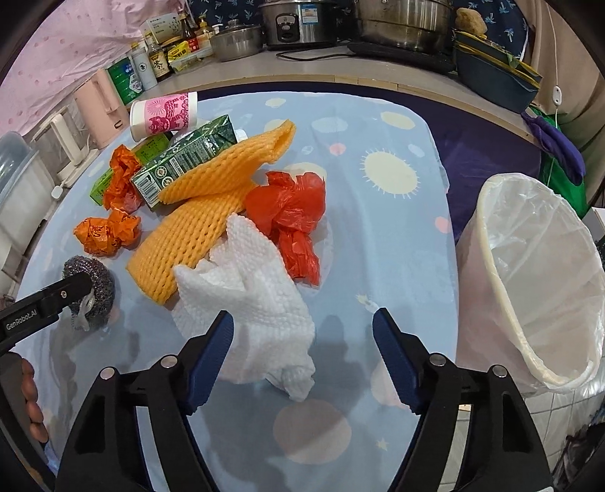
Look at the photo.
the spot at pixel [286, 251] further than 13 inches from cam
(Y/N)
N.

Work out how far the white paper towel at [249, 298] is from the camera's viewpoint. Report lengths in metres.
Approximately 0.132 metres.

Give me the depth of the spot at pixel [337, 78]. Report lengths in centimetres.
Approximately 33.3 centimetres.

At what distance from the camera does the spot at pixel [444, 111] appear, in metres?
Approximately 0.374 metres.

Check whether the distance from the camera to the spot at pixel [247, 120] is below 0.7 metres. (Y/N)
Y.

